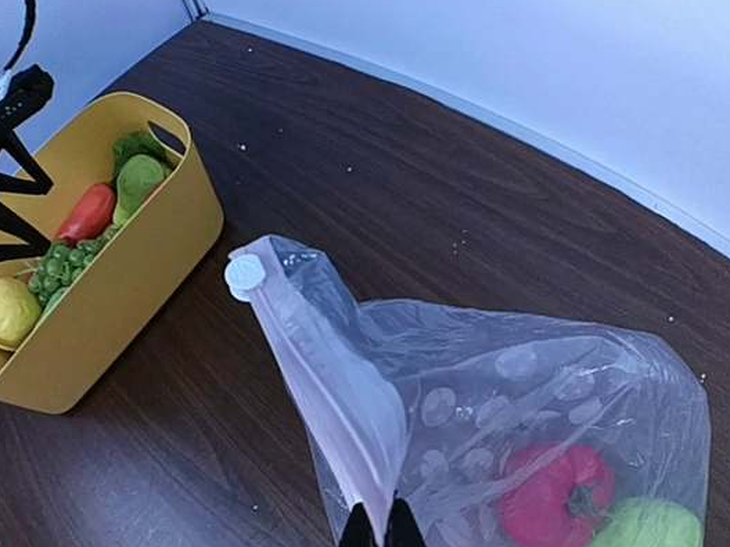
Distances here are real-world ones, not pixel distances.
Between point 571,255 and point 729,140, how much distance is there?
183 mm

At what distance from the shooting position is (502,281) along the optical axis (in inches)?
15.26

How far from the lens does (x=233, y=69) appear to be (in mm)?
608

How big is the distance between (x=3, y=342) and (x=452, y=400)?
1.426 ft

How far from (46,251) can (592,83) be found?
0.490 metres

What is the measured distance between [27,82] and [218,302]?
0.837ft

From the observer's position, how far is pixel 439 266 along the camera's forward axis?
0.404 metres

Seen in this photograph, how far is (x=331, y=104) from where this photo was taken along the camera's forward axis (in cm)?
53.2

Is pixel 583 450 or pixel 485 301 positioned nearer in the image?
pixel 583 450

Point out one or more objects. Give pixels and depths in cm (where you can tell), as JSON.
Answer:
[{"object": "white slider", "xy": [247, 276]}, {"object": "red apple", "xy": [554, 499], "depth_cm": 26.8}, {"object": "clear dotted zip-top bag", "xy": [538, 411]}, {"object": "lemon", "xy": [9, 312], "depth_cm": 37.8}]

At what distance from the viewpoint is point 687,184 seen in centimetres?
37.5

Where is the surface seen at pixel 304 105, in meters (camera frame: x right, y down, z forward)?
(-0.074, -0.201, 0.539)

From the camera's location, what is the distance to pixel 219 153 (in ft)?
1.713

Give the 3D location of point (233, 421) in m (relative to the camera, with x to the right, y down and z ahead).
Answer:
(-0.108, 0.121, 0.362)

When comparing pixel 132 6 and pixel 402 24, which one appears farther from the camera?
pixel 132 6

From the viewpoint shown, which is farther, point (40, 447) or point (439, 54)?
point (439, 54)

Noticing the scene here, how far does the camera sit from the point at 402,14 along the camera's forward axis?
476 mm

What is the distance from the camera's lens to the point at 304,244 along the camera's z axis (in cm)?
43.4
